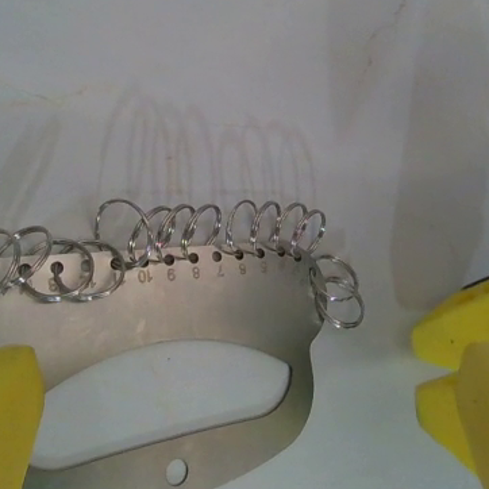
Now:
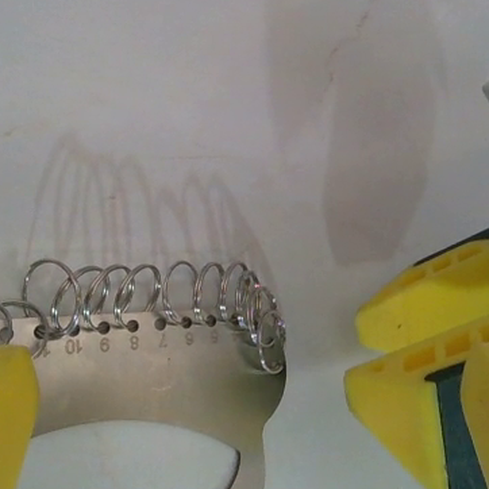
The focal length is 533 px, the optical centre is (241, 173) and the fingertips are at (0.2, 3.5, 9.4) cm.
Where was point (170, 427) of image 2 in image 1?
[230, 345]
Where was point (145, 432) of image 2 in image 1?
[208, 349]
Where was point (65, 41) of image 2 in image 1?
[133, 7]
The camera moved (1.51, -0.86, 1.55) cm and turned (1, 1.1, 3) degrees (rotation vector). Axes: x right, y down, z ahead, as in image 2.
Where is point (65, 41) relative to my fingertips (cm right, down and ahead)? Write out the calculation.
Same point in image 1: (133, 7)
Lens distortion: small
Without the rotation = (133, 7) rotated by (-1, -1.1, -3) degrees = (115, 23)
Shift in x = 115 - 65 = 50 px
Pixels from centre = 115 - 241 = -126 px
Depth = (focal length * move right - pixels from centre * move ahead) / shift = (533 * 1.51 - (-126) * 1.55) / 50 = (804.83 - (-195.3)) / 50 = 1000.13 / 50 = 20.0 cm
Right of the camera = (x - centre x) * depth / focal length = (65 - 241) * 20.0 / 533 = -6.6 cm
Down from the camera = (y - centre y) * depth / focal length = (41 - 173) * 20.0 / 533 = -5.0 cm
Offset = (right, down, depth) - fingertips = (-6.6, -5.0, 20.0) - (0.2, 3.5, 9.4) = (-6.8, -8.5, 10.6) cm
Between the fingers? no
